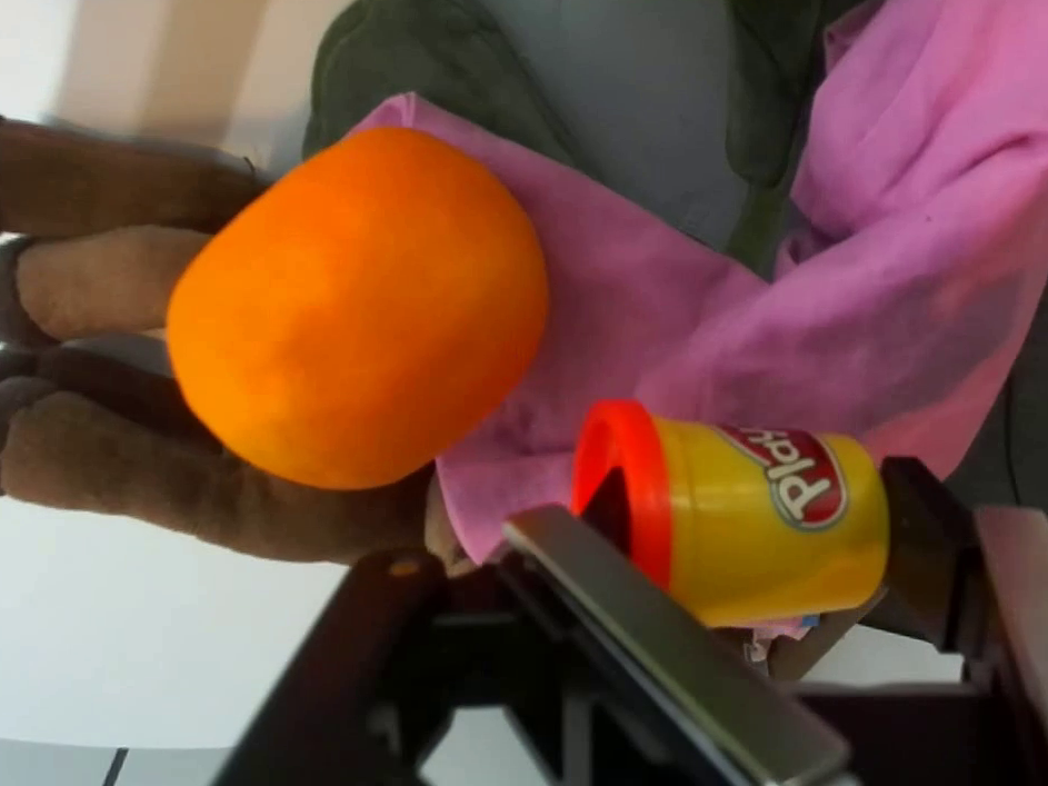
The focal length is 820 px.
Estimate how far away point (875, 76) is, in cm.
17.8
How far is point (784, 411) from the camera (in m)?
0.187
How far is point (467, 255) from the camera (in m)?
0.148
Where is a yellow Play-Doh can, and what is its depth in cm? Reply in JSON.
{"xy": [751, 530], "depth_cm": 14.0}
